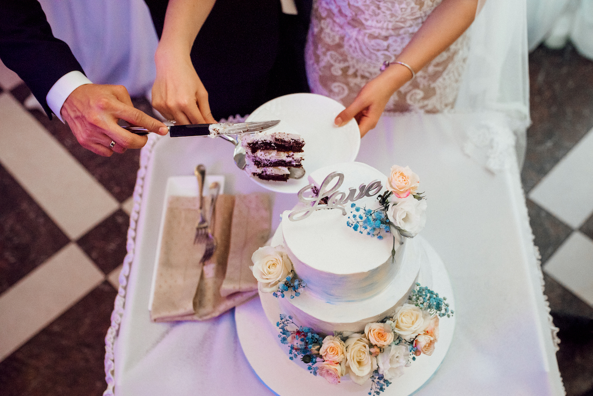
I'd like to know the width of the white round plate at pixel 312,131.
Maybe 186 mm.

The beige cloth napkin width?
Looks like 191 mm.

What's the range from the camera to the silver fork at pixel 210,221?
Roughly 816 mm.

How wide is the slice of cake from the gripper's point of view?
Probably around 92 mm.

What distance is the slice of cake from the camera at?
About 723 mm.

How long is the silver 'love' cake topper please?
I'd put the silver 'love' cake topper at 122 mm.

